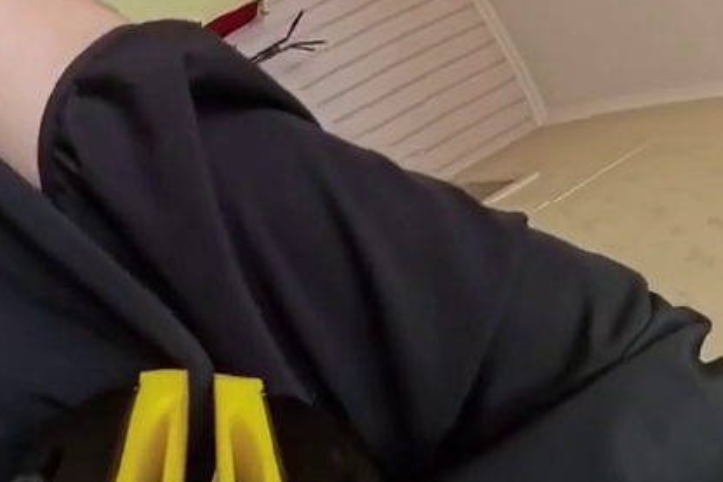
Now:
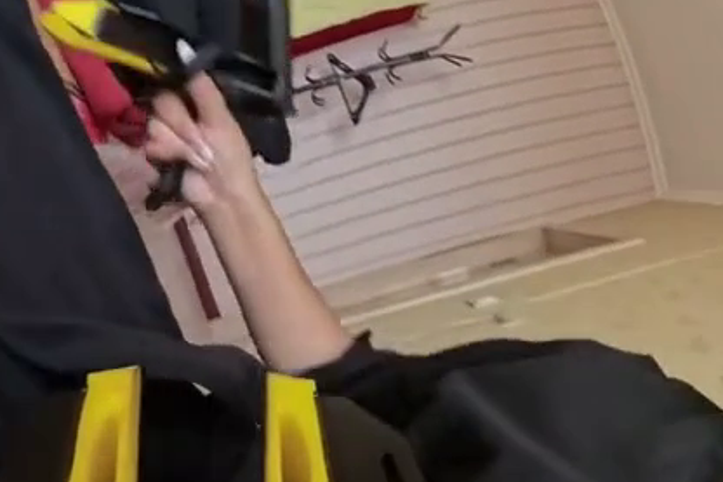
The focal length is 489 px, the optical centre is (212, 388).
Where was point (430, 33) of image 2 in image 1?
[275, 27]
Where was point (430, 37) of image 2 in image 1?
[276, 30]
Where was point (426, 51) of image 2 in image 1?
[275, 45]
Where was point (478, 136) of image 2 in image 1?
[347, 117]
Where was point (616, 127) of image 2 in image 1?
[482, 70]
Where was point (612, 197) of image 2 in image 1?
[496, 140]
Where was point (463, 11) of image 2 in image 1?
out of view
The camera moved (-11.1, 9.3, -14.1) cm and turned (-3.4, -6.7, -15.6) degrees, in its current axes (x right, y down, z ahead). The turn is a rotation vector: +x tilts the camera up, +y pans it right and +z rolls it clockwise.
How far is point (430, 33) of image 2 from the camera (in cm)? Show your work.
Same point in image 1: (275, 27)
Lens distortion: too large to triangulate
Depth by eye ≈ 238.8 cm
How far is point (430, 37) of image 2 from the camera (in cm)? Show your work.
Same point in image 1: (276, 30)
Lens distortion: too large to triangulate
Depth by eye ≈ 239.9 cm
